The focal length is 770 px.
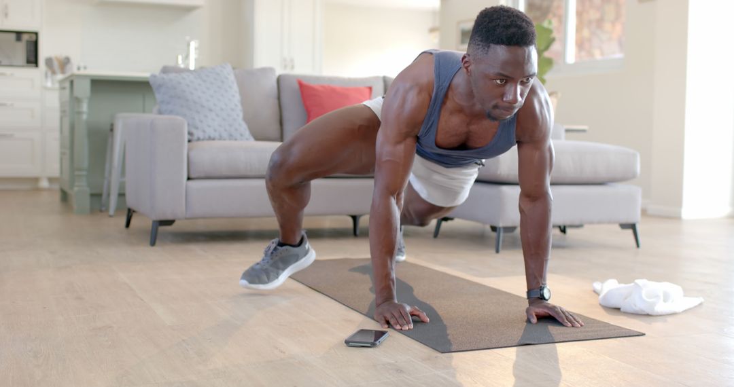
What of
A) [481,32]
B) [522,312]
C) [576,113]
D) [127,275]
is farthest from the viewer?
[576,113]

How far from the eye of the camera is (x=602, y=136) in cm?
622

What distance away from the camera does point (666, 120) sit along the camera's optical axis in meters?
5.43

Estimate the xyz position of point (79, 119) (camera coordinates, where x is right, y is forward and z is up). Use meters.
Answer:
(-1.81, 4.88, 0.47)

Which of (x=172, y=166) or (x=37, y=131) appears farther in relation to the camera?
(x=37, y=131)

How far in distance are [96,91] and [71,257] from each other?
224 centimetres

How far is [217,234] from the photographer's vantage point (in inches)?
154

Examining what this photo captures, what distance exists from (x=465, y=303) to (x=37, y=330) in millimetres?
1159

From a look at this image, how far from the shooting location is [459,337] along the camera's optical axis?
1858mm

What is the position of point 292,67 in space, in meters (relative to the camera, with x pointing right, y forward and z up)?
(-0.76, 7.94, 1.29)

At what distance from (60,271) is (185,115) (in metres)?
1.27

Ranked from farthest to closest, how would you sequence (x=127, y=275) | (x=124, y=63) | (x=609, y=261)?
(x=124, y=63) → (x=609, y=261) → (x=127, y=275)

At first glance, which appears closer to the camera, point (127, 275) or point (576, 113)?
point (127, 275)

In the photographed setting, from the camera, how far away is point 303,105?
170 inches

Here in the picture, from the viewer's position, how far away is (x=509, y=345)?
5.90 ft

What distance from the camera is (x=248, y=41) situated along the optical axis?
8008 mm

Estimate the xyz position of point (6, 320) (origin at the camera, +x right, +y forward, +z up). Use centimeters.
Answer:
(-92, 198, -33)

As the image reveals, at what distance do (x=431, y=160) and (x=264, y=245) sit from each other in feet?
4.80

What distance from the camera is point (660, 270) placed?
3.03 metres

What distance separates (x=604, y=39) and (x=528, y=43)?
494 centimetres

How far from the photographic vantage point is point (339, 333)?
1.92 m

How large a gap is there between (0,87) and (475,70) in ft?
21.8

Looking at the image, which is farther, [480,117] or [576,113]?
[576,113]
